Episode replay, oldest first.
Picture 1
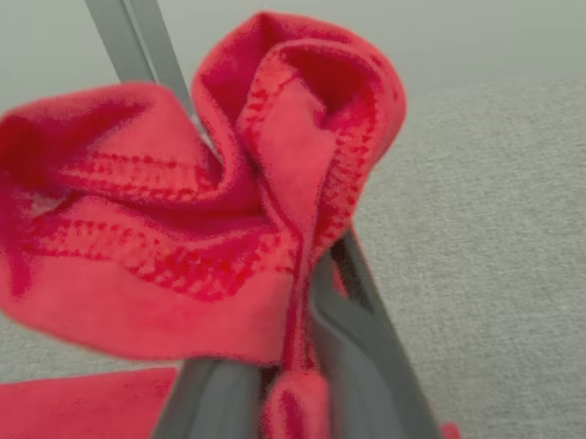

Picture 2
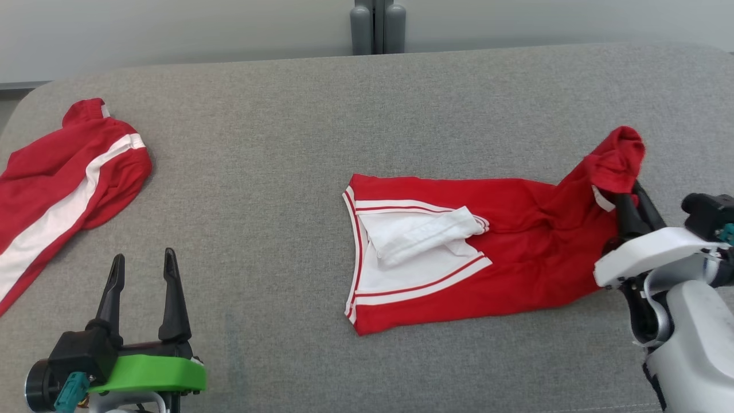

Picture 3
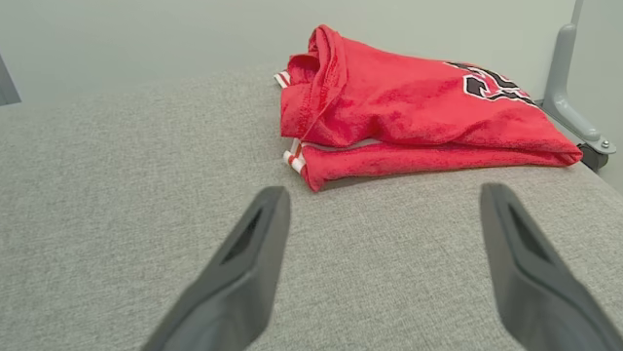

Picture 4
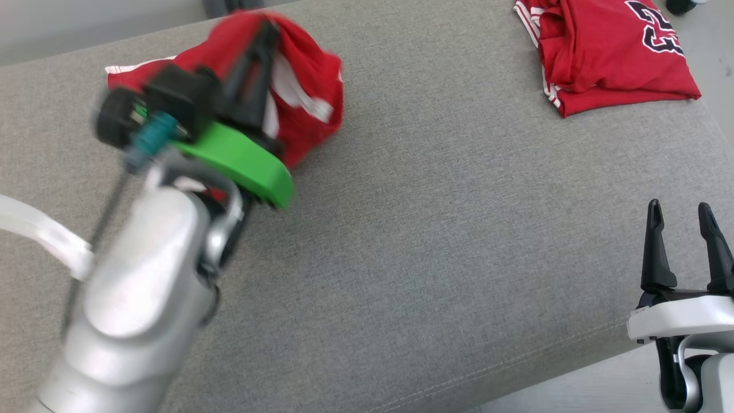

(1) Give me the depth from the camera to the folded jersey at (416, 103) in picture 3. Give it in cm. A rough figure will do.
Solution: 34
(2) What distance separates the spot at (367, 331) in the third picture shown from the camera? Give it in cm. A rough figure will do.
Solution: 22
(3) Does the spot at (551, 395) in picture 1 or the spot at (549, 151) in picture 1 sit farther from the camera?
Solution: spot at (549, 151) in picture 1
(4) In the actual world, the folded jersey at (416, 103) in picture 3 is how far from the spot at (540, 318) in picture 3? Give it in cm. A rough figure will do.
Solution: 28
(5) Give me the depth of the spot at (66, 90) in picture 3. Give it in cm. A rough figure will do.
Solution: 74
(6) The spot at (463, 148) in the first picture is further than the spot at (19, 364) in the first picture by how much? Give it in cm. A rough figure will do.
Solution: 7
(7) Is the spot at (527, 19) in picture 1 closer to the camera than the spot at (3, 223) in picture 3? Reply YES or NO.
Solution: NO
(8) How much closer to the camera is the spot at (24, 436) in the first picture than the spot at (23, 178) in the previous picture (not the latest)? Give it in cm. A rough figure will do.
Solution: 11
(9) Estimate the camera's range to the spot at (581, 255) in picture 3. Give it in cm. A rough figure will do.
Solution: 26
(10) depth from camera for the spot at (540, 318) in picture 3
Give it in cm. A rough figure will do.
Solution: 7
